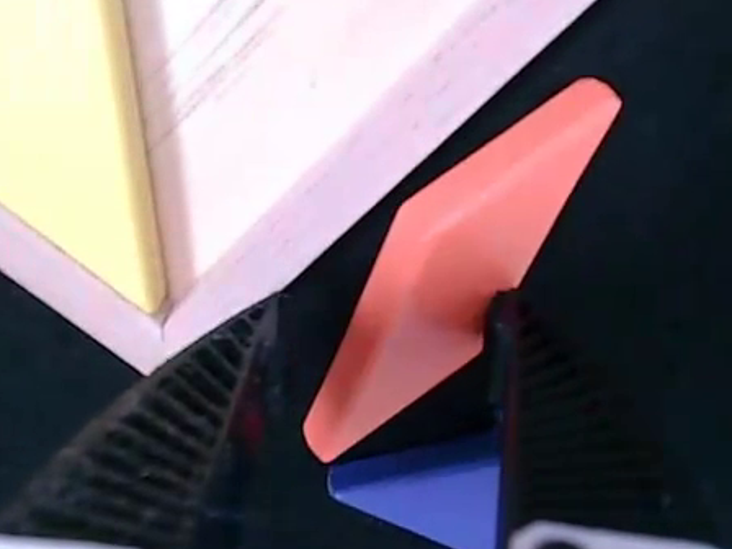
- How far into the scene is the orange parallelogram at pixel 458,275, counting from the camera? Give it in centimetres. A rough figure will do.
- 12 cm
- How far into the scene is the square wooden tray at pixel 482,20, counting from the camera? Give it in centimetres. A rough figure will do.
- 10 cm
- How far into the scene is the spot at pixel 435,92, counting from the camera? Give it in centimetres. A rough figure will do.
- 11 cm
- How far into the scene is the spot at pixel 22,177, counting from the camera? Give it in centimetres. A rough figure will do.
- 11 cm
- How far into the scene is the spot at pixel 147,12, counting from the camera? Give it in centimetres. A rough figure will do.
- 10 cm
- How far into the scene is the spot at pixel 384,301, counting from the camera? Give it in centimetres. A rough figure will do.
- 12 cm
